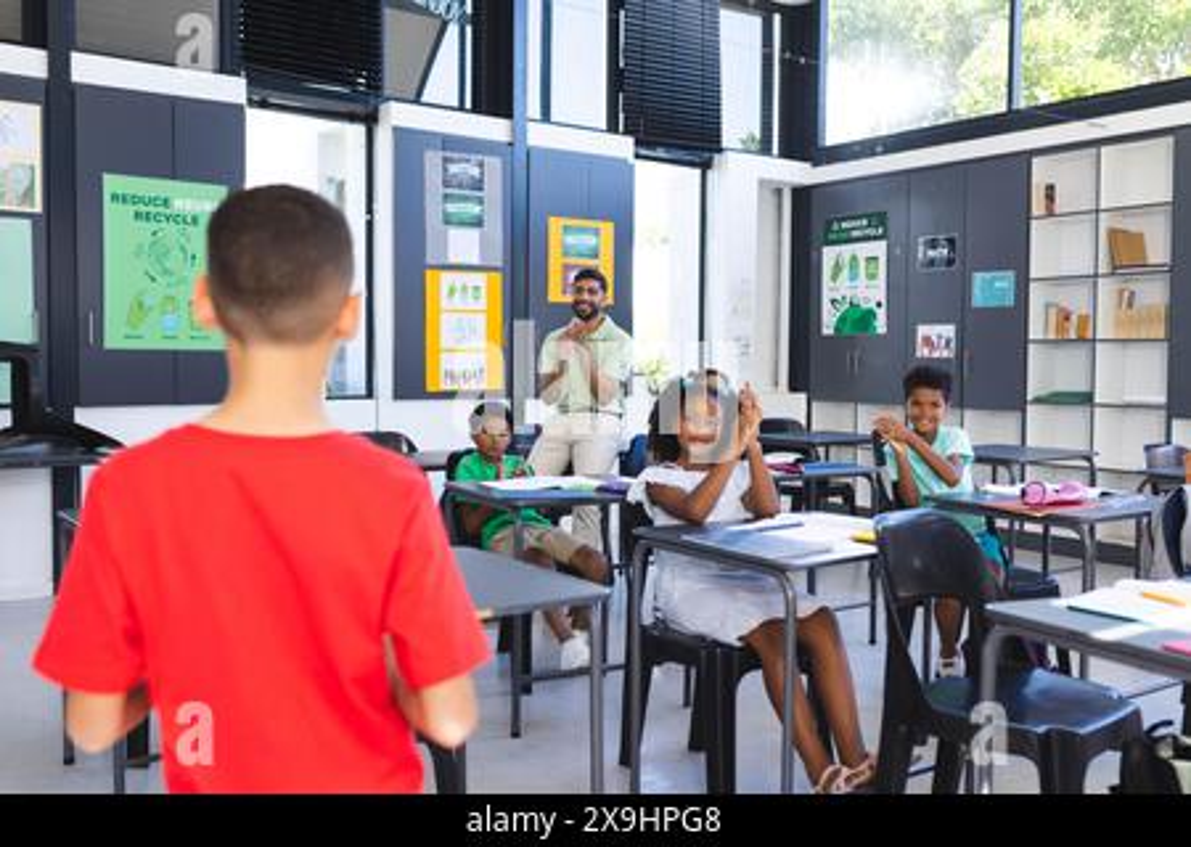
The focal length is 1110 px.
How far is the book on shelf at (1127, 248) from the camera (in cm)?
651.2
